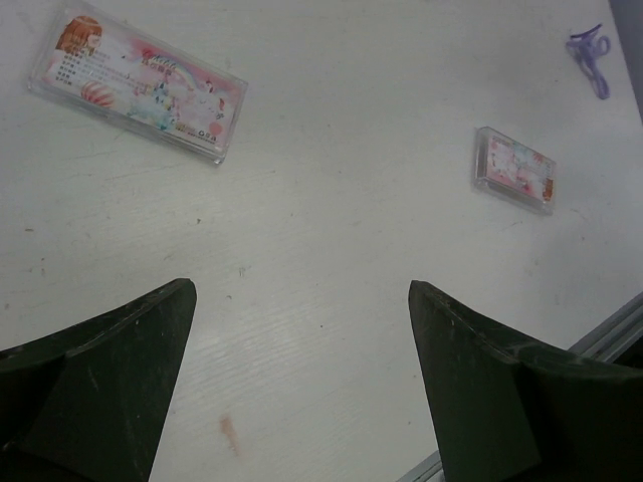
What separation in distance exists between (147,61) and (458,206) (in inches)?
11.46

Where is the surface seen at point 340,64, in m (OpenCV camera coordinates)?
(0.022, -0.153, 0.333)

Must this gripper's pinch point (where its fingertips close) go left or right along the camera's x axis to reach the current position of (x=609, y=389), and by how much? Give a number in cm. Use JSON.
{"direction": "right", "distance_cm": 4.2}

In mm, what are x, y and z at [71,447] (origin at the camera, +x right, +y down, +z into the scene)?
(-48, 40, 77)

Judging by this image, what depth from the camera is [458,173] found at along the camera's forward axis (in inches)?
15.21

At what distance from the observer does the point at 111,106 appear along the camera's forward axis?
0.23 metres

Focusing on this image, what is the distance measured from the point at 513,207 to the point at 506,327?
36.8 cm

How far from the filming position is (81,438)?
0.08m

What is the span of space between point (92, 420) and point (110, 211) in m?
0.18

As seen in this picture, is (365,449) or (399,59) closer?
(365,449)

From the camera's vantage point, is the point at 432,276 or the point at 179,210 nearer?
the point at 179,210

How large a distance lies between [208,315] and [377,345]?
0.461ft

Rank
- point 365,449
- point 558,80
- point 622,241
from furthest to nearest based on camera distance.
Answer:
point 622,241
point 558,80
point 365,449

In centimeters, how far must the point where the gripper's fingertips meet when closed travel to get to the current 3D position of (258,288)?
13.6

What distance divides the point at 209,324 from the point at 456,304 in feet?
0.62

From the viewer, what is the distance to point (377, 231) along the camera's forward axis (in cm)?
33.4

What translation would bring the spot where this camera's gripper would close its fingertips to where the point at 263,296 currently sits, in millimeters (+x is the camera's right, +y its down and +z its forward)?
(-30, 20, 132)

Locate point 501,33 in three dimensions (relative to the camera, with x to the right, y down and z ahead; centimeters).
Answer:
(21.3, -23.9, 44.2)

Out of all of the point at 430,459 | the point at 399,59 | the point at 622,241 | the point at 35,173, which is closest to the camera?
the point at 35,173

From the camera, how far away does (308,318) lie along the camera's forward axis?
0.30 meters

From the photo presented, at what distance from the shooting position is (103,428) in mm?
89

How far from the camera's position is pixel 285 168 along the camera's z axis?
0.30 metres

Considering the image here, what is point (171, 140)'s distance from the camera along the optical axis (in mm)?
253

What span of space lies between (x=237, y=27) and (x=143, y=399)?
0.28m

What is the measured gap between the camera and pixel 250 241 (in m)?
0.28

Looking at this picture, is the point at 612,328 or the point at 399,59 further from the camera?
the point at 612,328

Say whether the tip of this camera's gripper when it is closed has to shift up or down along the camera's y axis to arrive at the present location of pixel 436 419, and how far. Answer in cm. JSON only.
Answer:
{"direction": "down", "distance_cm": 3.6}
